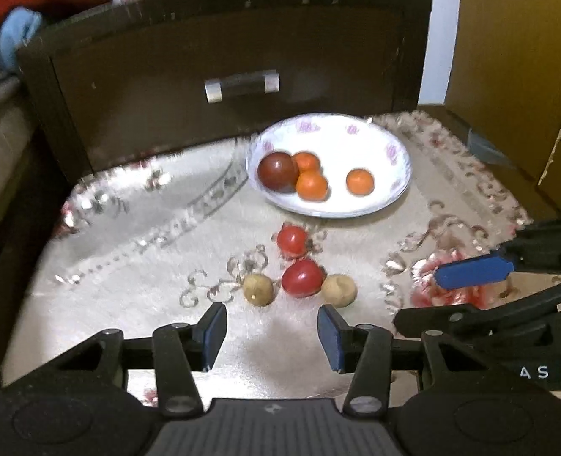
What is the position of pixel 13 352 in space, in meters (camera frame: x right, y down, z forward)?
(-0.241, 0.111, 0.189)

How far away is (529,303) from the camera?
93mm

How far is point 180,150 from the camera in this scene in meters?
0.396

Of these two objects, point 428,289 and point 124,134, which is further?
point 124,134

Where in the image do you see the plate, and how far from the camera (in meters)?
[395, 185], 0.314 meters

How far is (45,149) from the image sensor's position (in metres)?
0.343

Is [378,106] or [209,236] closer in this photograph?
[209,236]

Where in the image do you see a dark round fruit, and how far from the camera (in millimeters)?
(277, 171), 308 millimeters

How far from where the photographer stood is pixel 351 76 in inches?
15.12

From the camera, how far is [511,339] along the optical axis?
0.093 m

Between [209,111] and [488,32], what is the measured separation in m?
0.831

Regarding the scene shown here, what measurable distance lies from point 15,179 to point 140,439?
0.395 meters

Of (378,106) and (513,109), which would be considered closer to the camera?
(378,106)

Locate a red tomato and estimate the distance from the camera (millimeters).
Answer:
(302,278), 248 millimeters

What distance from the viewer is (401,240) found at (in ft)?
0.959

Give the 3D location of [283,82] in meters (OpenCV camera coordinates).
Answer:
(0.004, -0.185, 0.370)

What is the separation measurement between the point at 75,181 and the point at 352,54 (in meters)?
0.417

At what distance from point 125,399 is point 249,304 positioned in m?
0.205

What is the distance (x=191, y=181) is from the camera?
36.4cm

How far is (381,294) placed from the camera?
0.256 m

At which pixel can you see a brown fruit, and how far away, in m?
(258, 289), 0.246 m

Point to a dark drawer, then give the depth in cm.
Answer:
[228,71], 34.2 cm

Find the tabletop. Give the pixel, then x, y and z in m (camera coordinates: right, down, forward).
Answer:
(122, 274), at (-0.154, 0.044, 0.277)
